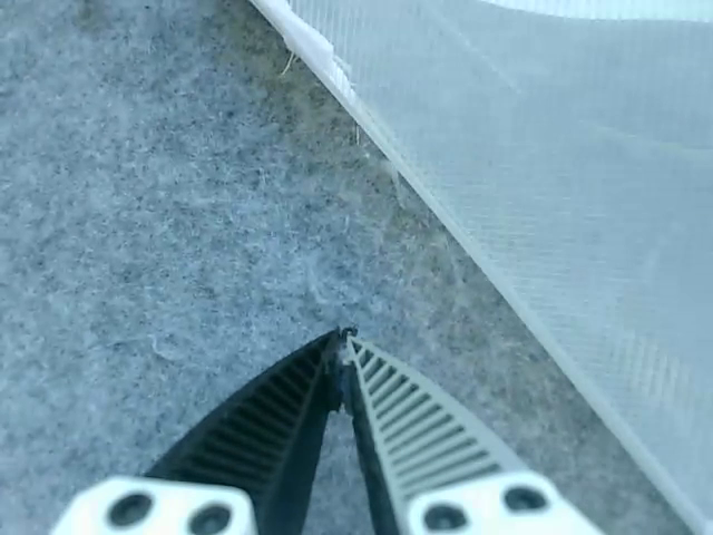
Of pixel (666, 194) and pixel (406, 456), nearest the camera position is pixel (406, 456).
The grey table near (167, 223) has a depth from the camera of 15 centimetres.
The estimated depth of pixel (653, 152) from the camera is 13 centimetres.
In the real scene, the grey table near (167, 223) and pixel (271, 158) are separated by 4 centimetres, point to point.
From where the picture was taken, pixel (36, 401) is about 15 centimetres away.
